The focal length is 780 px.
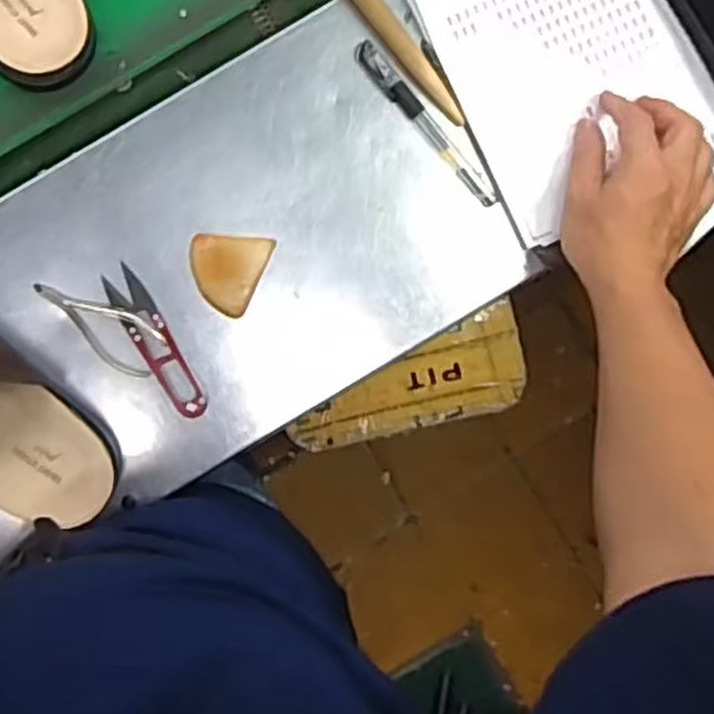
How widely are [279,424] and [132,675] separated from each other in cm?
27.0

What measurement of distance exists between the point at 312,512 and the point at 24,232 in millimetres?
916

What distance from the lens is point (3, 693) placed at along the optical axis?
320mm

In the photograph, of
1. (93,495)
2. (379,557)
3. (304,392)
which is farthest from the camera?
(379,557)

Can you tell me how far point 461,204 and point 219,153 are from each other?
0.585 feet

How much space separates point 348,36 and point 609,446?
12.70 inches

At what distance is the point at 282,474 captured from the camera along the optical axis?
132.6 centimetres

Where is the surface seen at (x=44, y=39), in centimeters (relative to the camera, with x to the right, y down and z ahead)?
(-22.1, -22.7, 50.4)

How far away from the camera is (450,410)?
0.830 metres

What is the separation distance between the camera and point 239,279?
55.8 centimetres

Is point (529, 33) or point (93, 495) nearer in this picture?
point (93, 495)

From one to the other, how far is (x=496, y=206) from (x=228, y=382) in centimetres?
23.0

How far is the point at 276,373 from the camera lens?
1.877 feet

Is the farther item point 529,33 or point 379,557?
point 379,557

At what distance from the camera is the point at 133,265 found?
542mm

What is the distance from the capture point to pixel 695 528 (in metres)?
0.405

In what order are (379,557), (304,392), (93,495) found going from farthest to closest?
(379,557)
(304,392)
(93,495)

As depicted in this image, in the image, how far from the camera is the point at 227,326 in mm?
560

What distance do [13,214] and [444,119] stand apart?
31.8cm

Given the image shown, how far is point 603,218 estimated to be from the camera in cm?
54.5

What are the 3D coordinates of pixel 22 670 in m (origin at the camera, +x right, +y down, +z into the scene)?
(-0.147, 0.137, 0.331)

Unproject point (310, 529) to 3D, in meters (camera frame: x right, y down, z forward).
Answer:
(-0.091, 0.284, 1.358)

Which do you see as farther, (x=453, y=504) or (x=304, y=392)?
(x=453, y=504)
